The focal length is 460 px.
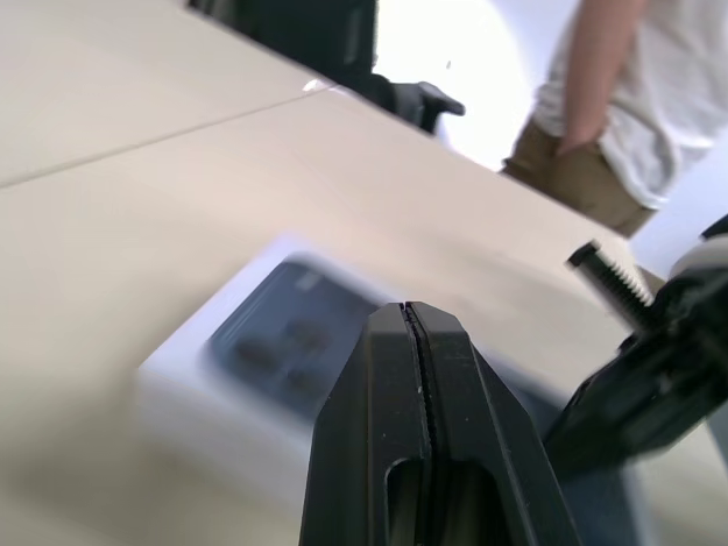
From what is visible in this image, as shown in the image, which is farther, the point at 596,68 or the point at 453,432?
the point at 596,68

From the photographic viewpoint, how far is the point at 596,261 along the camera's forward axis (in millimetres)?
180

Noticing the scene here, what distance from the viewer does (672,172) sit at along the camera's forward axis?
0.911m

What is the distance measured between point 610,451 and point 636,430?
0.012 m

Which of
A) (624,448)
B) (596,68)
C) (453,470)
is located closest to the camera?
(453,470)

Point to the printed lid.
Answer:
(263, 344)

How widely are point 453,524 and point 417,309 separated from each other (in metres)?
0.039

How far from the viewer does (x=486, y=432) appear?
60mm

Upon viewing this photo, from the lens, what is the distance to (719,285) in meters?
0.153

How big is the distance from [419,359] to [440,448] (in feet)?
0.054

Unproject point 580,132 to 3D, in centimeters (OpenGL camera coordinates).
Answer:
(42.0, 27.4, -88.6)

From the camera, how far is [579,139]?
0.889 metres

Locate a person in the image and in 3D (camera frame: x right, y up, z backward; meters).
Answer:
(606,99), at (0.465, 0.334, -0.875)

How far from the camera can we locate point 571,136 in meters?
0.892

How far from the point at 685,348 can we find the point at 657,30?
37.50 inches

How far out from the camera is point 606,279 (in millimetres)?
178

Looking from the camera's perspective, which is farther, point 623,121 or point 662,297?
point 623,121

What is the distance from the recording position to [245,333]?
0.150 meters

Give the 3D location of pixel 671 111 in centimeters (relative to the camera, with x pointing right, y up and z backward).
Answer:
(60.1, 31.8, -89.0)
